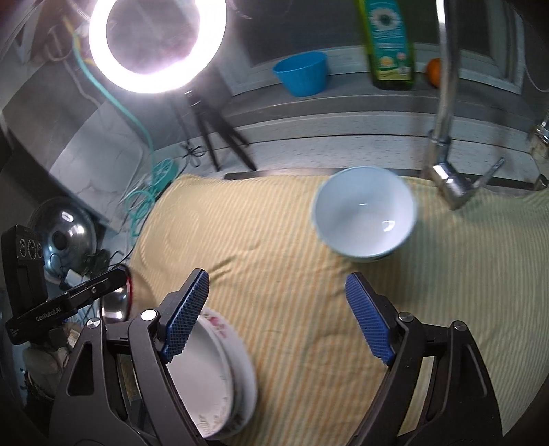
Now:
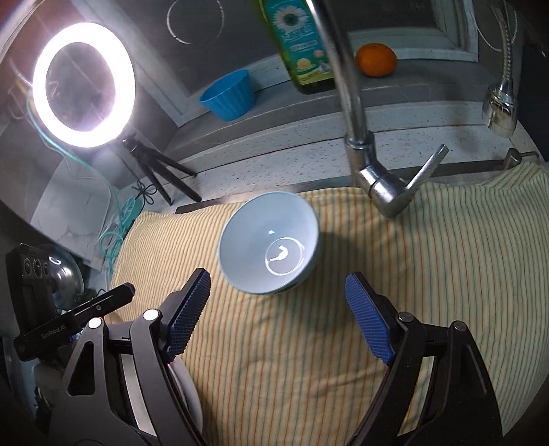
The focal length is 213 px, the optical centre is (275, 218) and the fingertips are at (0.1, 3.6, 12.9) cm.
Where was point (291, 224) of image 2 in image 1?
[384, 199]
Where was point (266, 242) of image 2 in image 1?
[355, 214]
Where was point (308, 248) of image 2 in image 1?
[400, 224]
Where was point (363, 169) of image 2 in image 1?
[436, 165]
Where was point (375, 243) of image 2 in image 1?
[442, 228]
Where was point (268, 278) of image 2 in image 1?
[357, 247]
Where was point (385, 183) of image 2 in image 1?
[457, 180]
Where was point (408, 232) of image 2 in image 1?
[467, 224]
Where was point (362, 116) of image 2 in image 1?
[451, 120]
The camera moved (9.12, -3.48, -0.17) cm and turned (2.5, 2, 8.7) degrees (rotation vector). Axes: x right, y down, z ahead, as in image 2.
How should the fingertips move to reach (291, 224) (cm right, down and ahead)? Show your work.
Same point in image 1: (384, 199)
Lens distortion: too large to triangulate
Depth by eye: about 22.2 cm
Right of the camera = (x - centre x) * depth / focal length = (291 - 275) * 22.2 / 213 = 1.7 cm
Down from the camera = (y - centre y) * depth / focal length = (224 - 218) * 22.2 / 213 = 0.6 cm
From the fingertips = (right, down, depth) - fingertips = (1.7, 0.6, 22.2) - (0.1, 3.6, 12.9) = (1.6, -3.0, 9.3) cm
Between the fingers? no
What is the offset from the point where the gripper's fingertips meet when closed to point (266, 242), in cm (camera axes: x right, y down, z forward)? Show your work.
Same point in image 1: (355, 214)
Lens distortion: small
Corrected for the turn = (355, 214) rotated by (-2.5, -2, -8.7) degrees = (346, 212)
Parallax in x = 346 - 266 = 80 px
Pixels from centre = 346 - 275 = 71 px
Depth = (focal length * move right - pixels from centre * move ahead) / parallax = (213 * 9.12 - 71 * (-0.17)) / 80 = (1942.56 - (-12.07)) / 80 = 1954.63 / 80 = 24.4 cm
Right of the camera = (x - centre x) * depth / focal length = (266 - 275) * 24.4 / 213 = -1.0 cm
Down from the camera = (y - centre y) * depth / focal length = (242 - 218) * 24.4 / 213 = 2.7 cm
From the fingertips = (right, down, depth) - fingertips = (-1.0, 2.7, 24.4) - (0.1, 3.6, 12.9) = (-1.1, -0.9, 11.5) cm
Between the fingers? no
